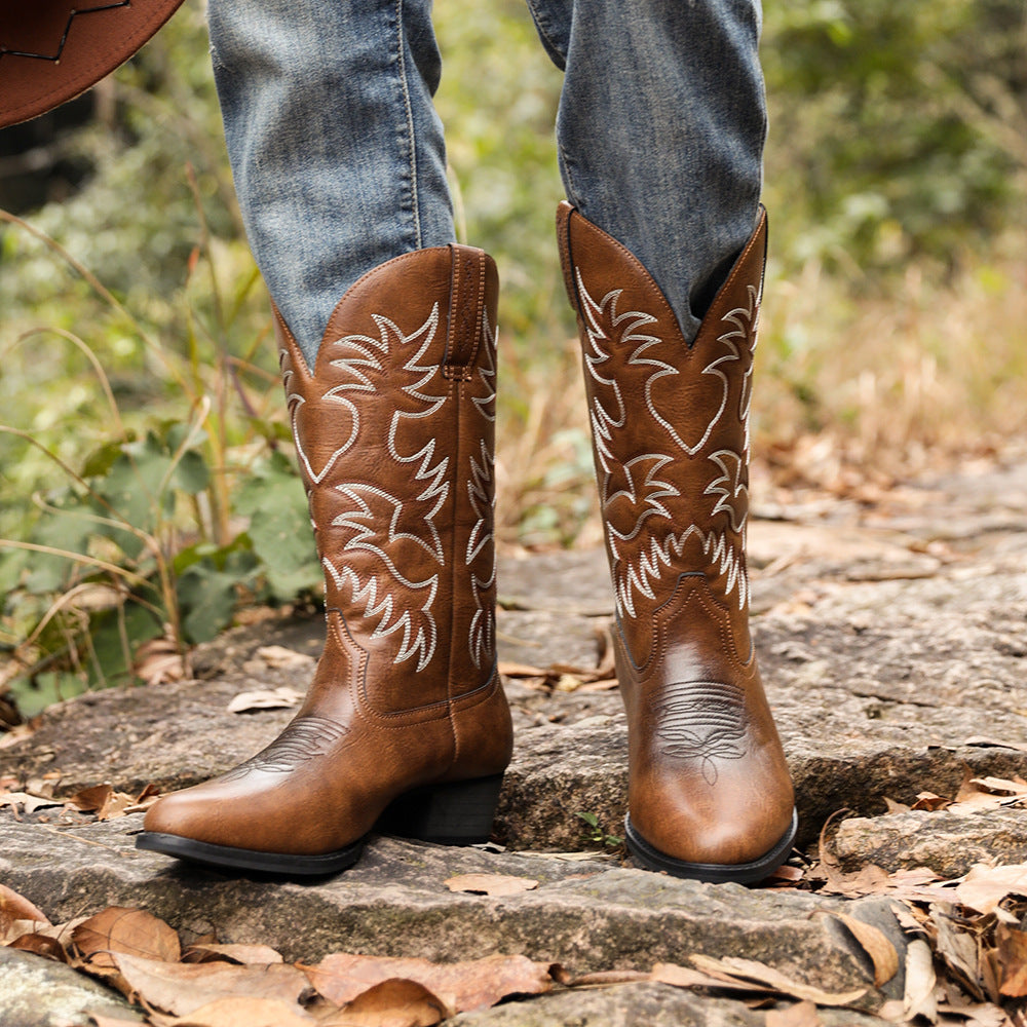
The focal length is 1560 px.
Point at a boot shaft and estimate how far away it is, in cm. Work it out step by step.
Pixel: (664, 425)
Edge pixels: (619, 244), (743, 655)
Apparent size = √((743 − 619)² + (655 − 244)²) = 429 px
Real size ≈ 24.6 cm
Depth = focal length × real size / apparent size = 1560 × 24.6 / 429 = 89.5 cm
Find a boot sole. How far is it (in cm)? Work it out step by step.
Pixel: (401, 820)
Edge pixels: (136, 847), (496, 804)
Apparent size = √((496 − 136)² + (847 − 804)²) = 363 px
Real size ≈ 20.9 cm
Depth = focal length × real size / apparent size = 1560 × 20.9 / 363 = 89.8 cm
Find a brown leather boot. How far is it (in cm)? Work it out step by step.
Pixel: (681, 558)
Edge pixels: (614, 239), (717, 876)
Apparent size = √((717 − 614)² + (876 − 239)²) = 645 px
Real size ≈ 36.8 cm
Depth = focal length × real size / apparent size = 1560 × 36.8 / 645 = 89.0 cm
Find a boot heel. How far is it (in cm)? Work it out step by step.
Pixel: (445, 812)
Edge pixels: (375, 826), (498, 802)
Apparent size = √((498 − 375)² + (826 − 802)²) = 125 px
Real size ≈ 7.3 cm
Depth = focal length × real size / apparent size = 1560 × 7.3 / 125 = 91.1 cm
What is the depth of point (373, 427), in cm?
86.7
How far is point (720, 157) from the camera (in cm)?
84.0
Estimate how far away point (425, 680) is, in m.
0.880
